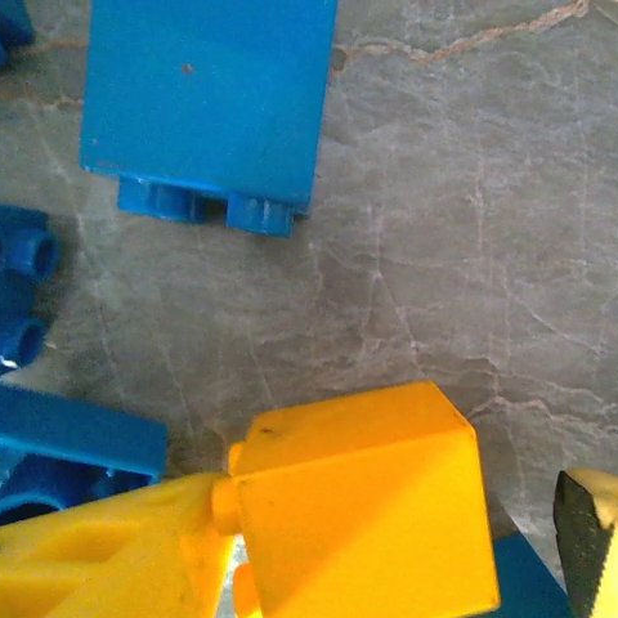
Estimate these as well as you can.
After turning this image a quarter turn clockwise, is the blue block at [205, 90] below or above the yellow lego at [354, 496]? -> above
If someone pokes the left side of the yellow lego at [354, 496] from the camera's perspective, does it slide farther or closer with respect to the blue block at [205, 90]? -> farther
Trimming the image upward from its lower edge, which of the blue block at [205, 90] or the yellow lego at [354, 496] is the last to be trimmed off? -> the blue block
